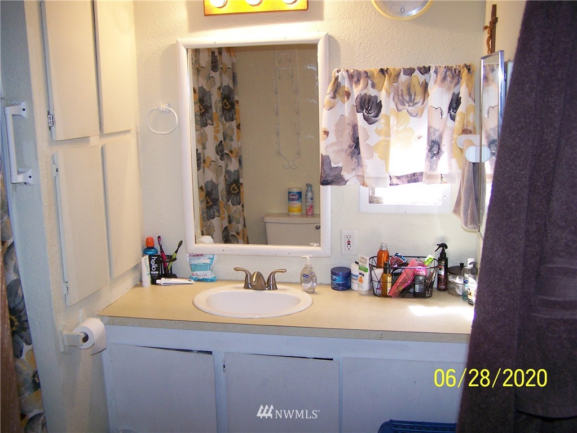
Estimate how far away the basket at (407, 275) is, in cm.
270.6
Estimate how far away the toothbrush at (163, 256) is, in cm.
295.8
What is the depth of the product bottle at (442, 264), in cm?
274.3
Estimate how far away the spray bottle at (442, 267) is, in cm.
274.3
